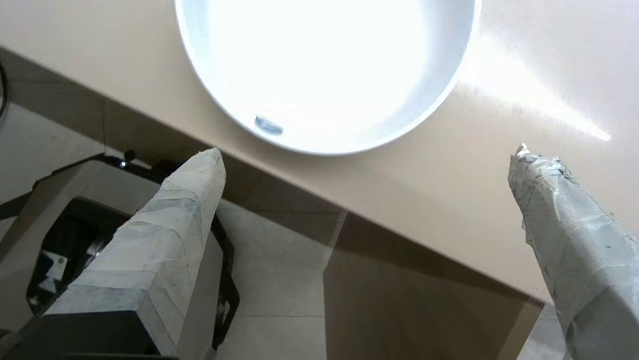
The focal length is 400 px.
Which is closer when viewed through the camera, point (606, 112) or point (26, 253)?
point (606, 112)

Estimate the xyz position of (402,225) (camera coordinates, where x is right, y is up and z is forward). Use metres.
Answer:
(0.049, -0.027, 0.233)

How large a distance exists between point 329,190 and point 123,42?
0.434ft

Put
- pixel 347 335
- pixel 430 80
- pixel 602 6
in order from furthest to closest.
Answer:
1. pixel 347 335
2. pixel 602 6
3. pixel 430 80

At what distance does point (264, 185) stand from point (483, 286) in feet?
2.943

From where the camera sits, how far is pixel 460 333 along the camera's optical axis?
36.0cm

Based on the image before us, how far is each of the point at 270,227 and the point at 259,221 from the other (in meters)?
0.039

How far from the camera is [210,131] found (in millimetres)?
221

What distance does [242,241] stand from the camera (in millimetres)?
1227

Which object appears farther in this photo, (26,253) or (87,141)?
(87,141)

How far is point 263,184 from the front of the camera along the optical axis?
118.6 centimetres

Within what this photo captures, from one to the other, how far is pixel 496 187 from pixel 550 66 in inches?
2.92

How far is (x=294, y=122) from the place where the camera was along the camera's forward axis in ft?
0.595

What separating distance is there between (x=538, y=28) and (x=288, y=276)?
111.8 cm

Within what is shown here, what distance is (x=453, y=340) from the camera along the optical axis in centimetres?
36.8

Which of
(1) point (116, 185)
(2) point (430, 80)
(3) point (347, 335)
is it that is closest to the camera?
(2) point (430, 80)

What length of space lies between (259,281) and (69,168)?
1.968 ft

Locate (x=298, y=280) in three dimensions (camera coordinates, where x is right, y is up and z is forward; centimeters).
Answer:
(-6.3, -30.8, 124.6)

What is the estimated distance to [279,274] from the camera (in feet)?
4.081

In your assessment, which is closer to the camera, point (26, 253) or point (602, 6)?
point (602, 6)

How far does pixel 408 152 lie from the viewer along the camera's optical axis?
22.6cm

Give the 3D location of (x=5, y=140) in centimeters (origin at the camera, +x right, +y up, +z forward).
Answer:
(-89.2, 11.1, 118.3)

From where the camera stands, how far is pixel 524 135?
226mm
